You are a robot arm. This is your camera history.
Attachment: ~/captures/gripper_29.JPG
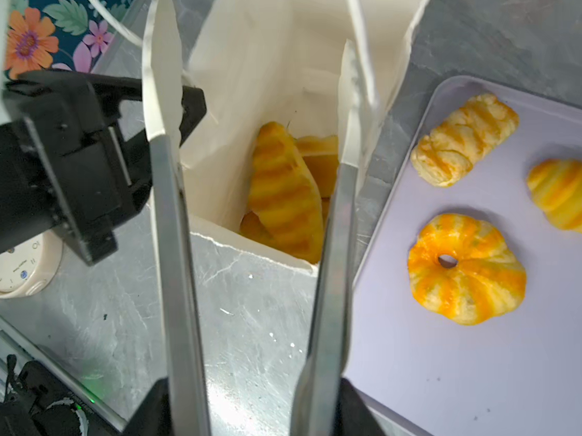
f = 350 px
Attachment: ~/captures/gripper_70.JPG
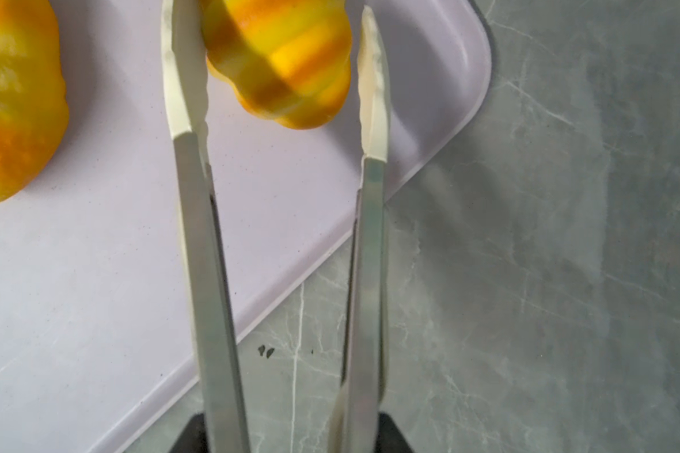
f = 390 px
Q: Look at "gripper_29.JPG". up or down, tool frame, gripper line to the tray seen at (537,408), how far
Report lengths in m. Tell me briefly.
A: Looks like 0.249 meters down.
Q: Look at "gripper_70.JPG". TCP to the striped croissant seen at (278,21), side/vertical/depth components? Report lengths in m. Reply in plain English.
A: About 0.001 meters to the left, 0.082 meters up and 0.098 meters forward.
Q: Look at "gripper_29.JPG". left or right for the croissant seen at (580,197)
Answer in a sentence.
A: I'd say right.
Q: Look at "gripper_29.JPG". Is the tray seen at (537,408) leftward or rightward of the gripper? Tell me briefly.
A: Right, judging by the image.
